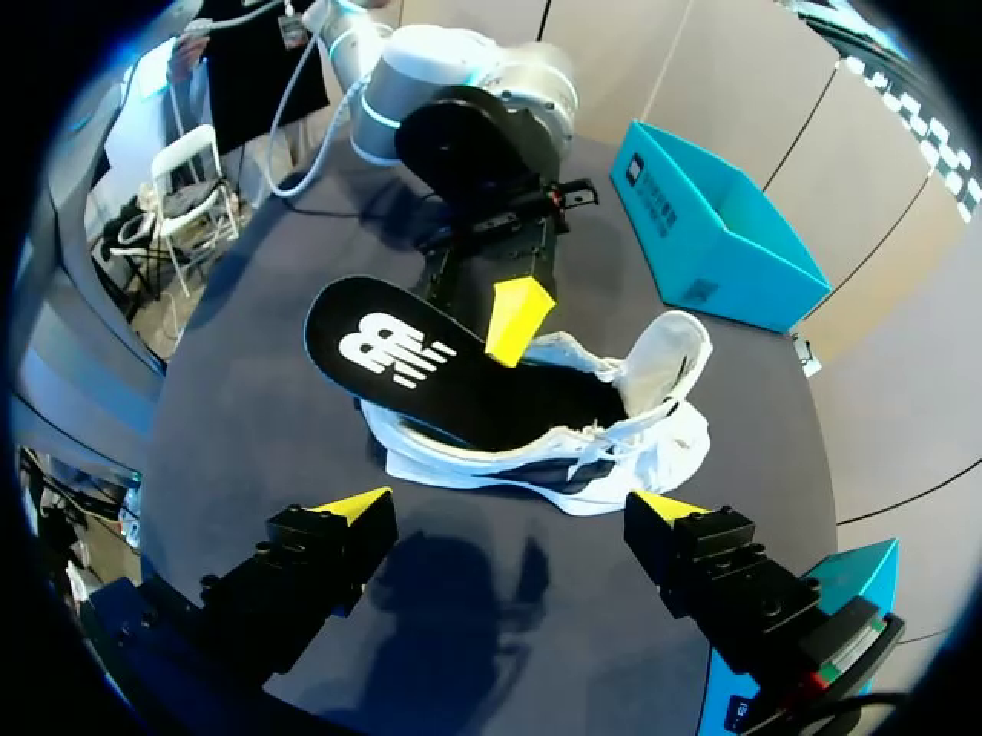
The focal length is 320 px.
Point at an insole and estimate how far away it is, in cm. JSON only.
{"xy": [384, 344], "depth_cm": 12.8}
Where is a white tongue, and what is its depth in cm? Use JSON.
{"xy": [663, 367], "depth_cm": 16.9}
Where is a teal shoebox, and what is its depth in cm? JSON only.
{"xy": [724, 253], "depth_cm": 29.9}
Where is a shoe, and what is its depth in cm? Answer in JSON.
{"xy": [585, 468], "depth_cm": 21.2}
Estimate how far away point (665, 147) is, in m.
0.476
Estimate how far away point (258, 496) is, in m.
0.207
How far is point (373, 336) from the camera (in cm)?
12.6
